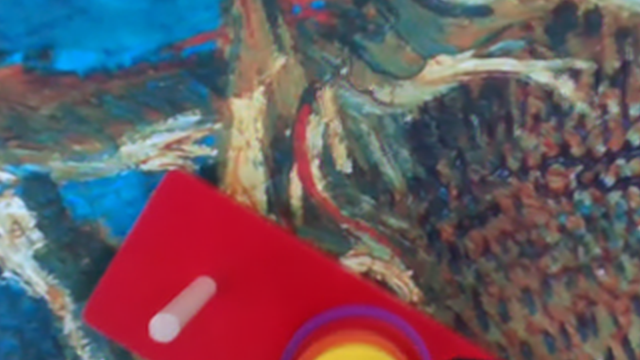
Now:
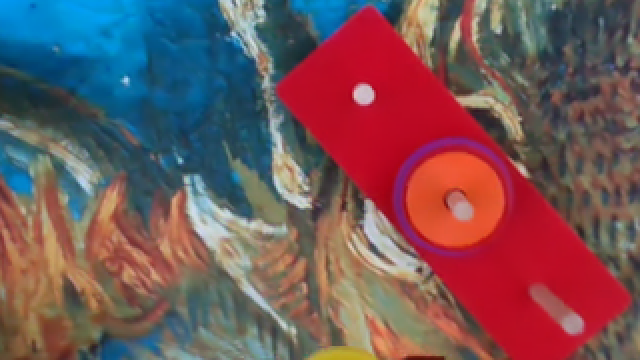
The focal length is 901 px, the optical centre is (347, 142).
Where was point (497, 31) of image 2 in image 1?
[346, 169]
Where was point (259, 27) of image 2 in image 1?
[38, 254]
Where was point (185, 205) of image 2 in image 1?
out of view
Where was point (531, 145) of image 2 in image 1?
[433, 302]
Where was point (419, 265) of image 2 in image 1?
out of view
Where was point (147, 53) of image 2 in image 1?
out of view
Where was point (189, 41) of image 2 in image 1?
out of view
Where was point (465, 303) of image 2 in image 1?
out of view
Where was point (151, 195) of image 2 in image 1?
out of view
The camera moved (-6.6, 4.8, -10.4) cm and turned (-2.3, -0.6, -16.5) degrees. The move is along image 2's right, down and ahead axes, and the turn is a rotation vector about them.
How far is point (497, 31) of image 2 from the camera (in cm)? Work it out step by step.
Same point in image 1: (346, 169)
Lens distortion: small
Without the rotation = (346, 169) rotated by (2.3, 0.6, 16.5) degrees = (353, 133)
Disparity in x = 353 - 497 = -144 px
Pixels from centre = 353 - 347 = 6 px
Depth = (focal length * move right - pixels from centre * move ahead) / disparity = (901 * (-6.6) - 6 * (-10.4)) / (-144) = (-5946.6 - (-62.4)) / (-144) = -5884.2 / (-144) = 40.9 cm
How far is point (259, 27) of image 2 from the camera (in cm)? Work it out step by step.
Same point in image 1: (38, 254)
Lens distortion: small
Without the rotation = (38, 254) rotated by (2.3, 0.6, 16.5) degrees = (35, 127)
Disparity in x = 35 - 259 = -224 px
Pixels from centre = 35 - 347 = -312 px
Depth = (focal length * move right - pixels from centre * move ahead) / disparity = (901 * (-6.6) - (-312) * (-10.4)) / (-224) = (-5946.6 - 3244.8) / (-224) = -9191.4 / (-224) = 41.0 cm
